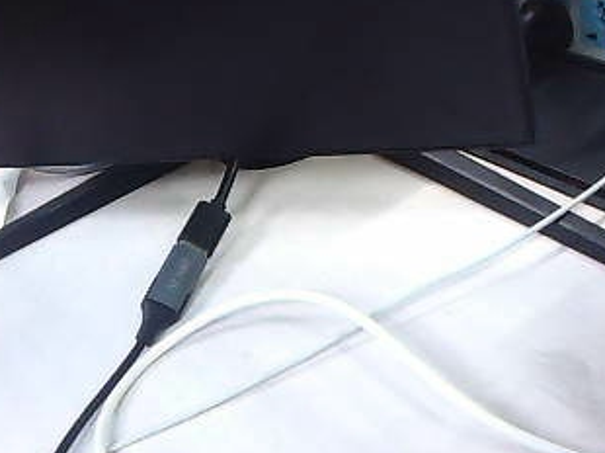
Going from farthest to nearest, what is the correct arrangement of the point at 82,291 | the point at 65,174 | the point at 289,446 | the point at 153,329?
the point at 65,174
the point at 82,291
the point at 153,329
the point at 289,446

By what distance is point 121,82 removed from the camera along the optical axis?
1.500 ft

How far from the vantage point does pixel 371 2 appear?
1.248ft

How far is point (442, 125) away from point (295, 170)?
0.444 feet

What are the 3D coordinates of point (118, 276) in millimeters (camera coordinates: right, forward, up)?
(-101, 491, -27)

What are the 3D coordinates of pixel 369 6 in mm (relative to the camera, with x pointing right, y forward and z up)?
(29, 381, 96)

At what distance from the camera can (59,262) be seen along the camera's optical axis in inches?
20.37

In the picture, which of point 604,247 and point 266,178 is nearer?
point 604,247

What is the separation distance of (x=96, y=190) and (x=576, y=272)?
0.979 ft

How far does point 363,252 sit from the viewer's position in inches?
17.71

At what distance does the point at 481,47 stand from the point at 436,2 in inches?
1.11

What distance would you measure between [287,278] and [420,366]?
10.0 centimetres

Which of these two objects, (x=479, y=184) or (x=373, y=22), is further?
(x=479, y=184)

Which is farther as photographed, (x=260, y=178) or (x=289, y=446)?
(x=260, y=178)

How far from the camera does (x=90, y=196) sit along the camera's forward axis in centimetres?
55.2

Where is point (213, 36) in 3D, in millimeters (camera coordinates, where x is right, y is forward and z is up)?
(-42, 418, 90)

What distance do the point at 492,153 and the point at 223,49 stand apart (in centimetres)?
16.2

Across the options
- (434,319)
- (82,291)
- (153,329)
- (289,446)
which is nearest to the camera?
(289,446)

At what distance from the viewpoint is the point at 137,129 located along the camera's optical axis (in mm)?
480

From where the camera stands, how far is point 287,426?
369mm

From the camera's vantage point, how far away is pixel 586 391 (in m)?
0.343

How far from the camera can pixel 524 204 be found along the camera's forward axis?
436mm

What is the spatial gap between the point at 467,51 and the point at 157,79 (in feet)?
0.524
